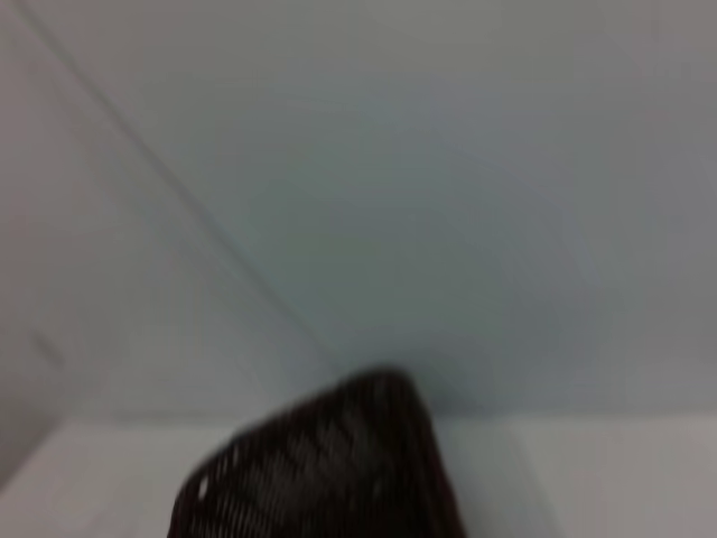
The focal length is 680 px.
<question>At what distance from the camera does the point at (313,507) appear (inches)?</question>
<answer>22.8</answer>
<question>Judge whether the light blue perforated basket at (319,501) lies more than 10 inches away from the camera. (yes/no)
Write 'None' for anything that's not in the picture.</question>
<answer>None</answer>
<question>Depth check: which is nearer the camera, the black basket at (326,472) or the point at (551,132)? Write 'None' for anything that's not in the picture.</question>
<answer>point at (551,132)</answer>
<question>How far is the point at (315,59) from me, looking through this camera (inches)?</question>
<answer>15.4</answer>
